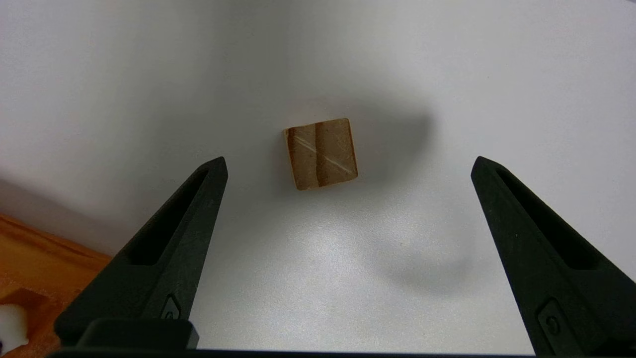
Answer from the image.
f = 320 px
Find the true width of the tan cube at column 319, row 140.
2.8 centimeters
